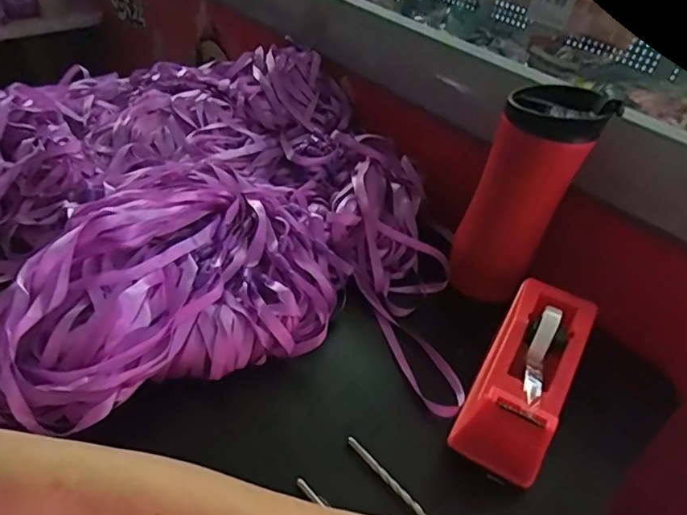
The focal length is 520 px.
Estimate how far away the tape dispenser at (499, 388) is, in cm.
38.4
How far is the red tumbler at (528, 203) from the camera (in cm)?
45.7
